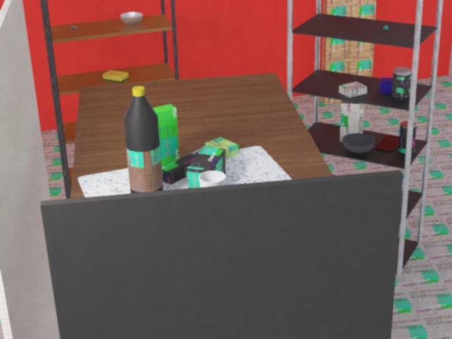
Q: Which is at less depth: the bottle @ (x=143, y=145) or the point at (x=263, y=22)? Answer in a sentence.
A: The bottle @ (x=143, y=145) is nearer the lens.
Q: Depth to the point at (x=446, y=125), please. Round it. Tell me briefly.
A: Roughly 4.8 m.
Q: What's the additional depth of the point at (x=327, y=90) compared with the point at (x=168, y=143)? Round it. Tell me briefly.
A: Roughly 1.0 m farther from the camera.
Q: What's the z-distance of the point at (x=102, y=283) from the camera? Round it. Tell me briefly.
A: Estimated at 1.7 m.
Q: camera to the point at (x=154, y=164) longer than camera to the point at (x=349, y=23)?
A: No.
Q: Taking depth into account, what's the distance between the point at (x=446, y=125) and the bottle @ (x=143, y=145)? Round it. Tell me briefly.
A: approx 3.1 m
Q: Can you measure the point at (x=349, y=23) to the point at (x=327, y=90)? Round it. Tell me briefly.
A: roughly 0.3 m
